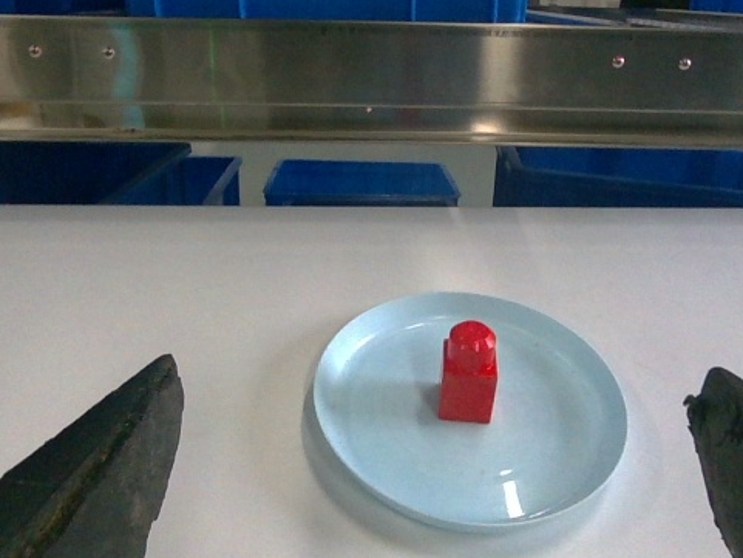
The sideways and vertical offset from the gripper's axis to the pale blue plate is 8cm to the right and 20cm down.
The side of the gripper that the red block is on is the right.
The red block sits 35cm from the camera.
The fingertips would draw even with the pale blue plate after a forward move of 15cm.
